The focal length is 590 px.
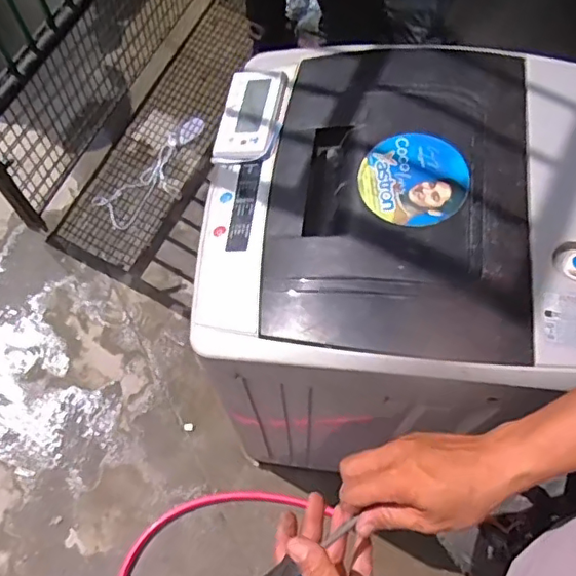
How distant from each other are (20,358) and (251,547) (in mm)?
774

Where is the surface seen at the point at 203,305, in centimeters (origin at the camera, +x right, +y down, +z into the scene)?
(-10.1, 2.1, 70.2)

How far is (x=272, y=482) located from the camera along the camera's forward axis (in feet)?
4.587

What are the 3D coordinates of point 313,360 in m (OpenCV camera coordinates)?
(0.028, 0.080, 0.637)

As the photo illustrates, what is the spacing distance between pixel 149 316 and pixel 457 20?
135.1cm

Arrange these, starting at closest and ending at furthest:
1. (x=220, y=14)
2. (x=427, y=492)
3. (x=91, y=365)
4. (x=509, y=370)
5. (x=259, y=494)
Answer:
(x=427, y=492) < (x=509, y=370) < (x=259, y=494) < (x=91, y=365) < (x=220, y=14)

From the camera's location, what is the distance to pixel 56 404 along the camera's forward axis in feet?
4.896

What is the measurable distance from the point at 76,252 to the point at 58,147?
0.289 metres

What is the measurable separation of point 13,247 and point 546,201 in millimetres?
1500

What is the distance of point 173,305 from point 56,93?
0.628 metres

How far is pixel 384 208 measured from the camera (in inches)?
27.26

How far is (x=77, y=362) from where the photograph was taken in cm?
153.3

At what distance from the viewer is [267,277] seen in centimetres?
69.1

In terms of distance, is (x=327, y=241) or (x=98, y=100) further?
(x=98, y=100)

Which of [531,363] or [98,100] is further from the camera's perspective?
[98,100]

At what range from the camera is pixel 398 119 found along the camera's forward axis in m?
0.747

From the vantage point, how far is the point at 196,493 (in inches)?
55.00

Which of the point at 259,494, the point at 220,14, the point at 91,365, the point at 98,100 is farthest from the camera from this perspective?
the point at 220,14

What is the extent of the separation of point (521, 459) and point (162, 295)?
1.290 metres

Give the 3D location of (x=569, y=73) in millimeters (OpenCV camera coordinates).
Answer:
(369, -281, 780)

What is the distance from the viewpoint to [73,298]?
160.7 centimetres

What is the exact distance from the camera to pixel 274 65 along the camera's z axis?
2.740ft

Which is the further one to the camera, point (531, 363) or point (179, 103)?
point (179, 103)
